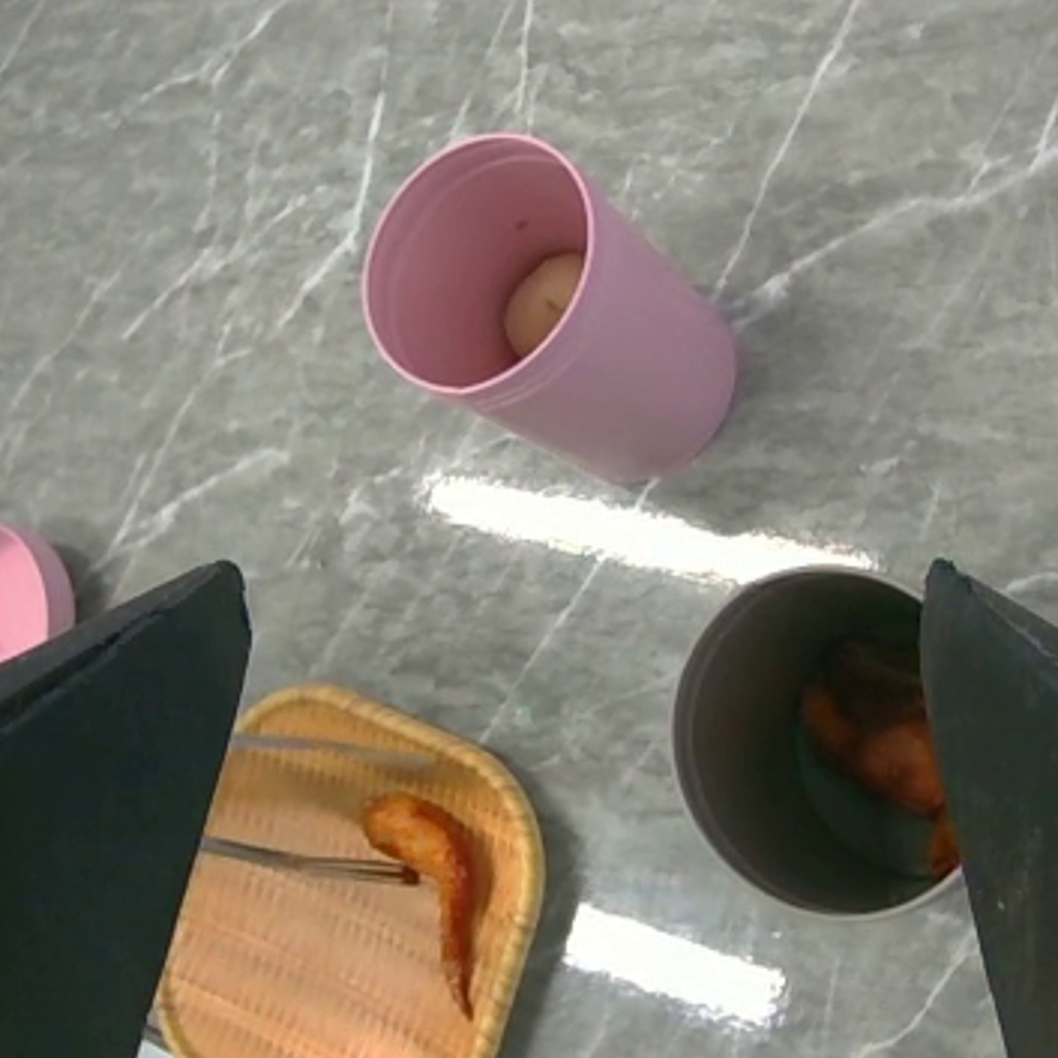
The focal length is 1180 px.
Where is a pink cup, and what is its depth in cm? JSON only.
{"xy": [627, 391], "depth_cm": 48.6}
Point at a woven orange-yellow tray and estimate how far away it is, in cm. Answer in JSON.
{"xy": [307, 1008], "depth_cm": 56.6}
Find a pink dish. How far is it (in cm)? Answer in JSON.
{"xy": [7, 600], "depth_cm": 72.2}
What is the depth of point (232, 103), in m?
0.760
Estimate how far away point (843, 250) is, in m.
0.559
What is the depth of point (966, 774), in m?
0.128
